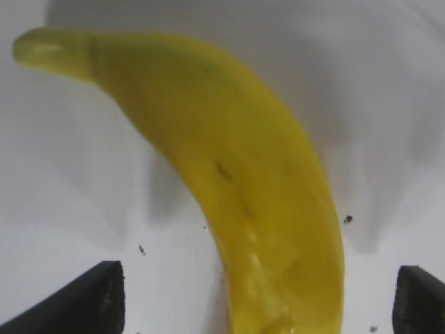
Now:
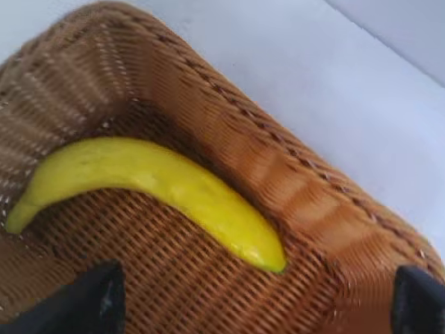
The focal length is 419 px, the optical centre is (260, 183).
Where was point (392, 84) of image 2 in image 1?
out of view
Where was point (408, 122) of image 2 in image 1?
out of view
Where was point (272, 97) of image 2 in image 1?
out of view
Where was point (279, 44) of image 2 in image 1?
out of view
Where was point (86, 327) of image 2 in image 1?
on the gripper
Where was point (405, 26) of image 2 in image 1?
out of view
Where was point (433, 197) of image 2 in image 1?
out of view
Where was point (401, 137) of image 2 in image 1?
out of view
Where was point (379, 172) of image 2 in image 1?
out of view
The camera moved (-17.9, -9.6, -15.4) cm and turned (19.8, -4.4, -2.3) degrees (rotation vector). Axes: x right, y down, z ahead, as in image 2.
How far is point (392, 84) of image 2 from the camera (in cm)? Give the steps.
In image 1: out of view, so can't triangulate
Depth ≈ 30.3 cm
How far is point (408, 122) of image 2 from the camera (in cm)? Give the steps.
In image 1: out of view, so can't triangulate
Depth ≈ 29.8 cm
